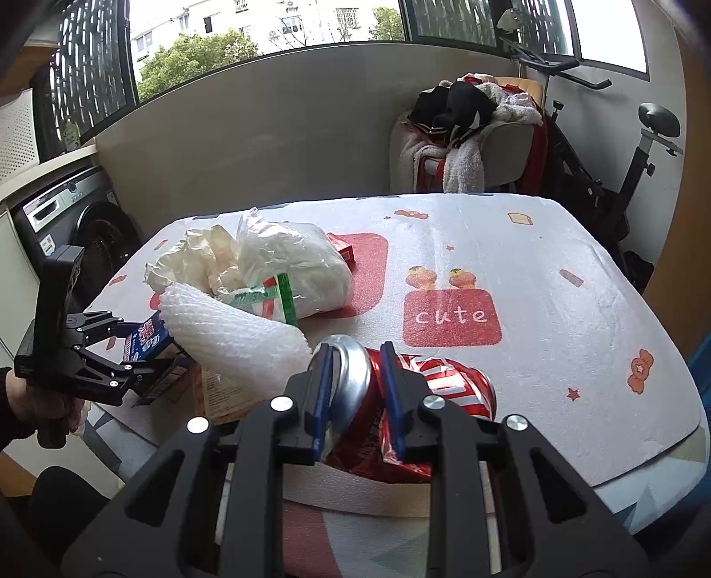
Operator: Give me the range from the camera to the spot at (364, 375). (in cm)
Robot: 10.9 cm from the camera.
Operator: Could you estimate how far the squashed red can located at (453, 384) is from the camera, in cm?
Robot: Roughly 10.7 cm from the viewpoint.
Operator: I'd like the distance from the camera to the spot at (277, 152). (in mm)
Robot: 1067 mm from the camera.
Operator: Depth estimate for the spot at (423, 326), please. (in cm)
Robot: Somewhere near 24.8 cm.
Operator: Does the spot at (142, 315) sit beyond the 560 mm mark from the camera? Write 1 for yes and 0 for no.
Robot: 0
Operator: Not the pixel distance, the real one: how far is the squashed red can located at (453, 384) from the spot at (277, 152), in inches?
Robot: ~47.5 in
